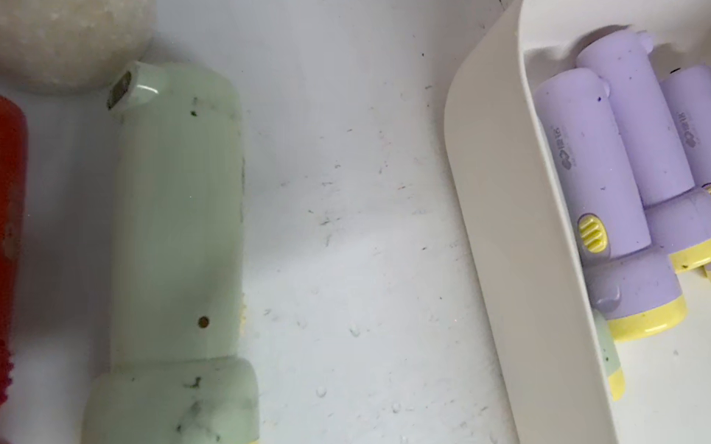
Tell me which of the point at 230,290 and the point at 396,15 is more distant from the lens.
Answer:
the point at 396,15
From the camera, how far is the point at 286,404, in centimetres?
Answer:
about 19.5 cm
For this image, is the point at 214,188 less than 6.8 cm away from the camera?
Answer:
no
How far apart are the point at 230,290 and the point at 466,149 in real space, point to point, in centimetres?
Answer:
about 10.6 cm
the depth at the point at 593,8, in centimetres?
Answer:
about 21.8 cm
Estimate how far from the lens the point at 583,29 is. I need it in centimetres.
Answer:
about 23.6 cm
